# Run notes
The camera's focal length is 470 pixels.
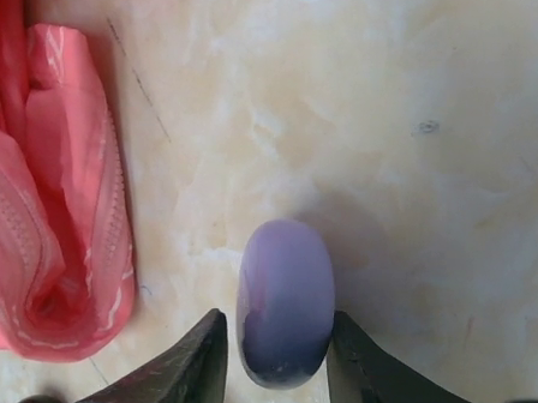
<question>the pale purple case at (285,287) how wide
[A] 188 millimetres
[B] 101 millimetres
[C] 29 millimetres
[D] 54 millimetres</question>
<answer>[C]</answer>
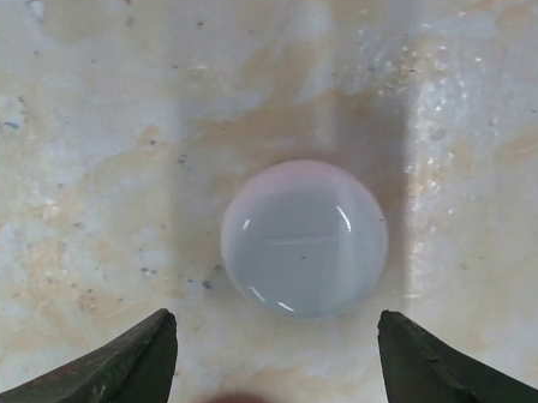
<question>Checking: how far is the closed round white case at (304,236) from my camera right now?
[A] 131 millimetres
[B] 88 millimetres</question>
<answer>[A]</answer>
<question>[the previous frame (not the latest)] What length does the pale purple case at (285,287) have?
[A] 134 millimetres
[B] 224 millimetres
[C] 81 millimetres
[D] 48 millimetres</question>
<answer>[D]</answer>
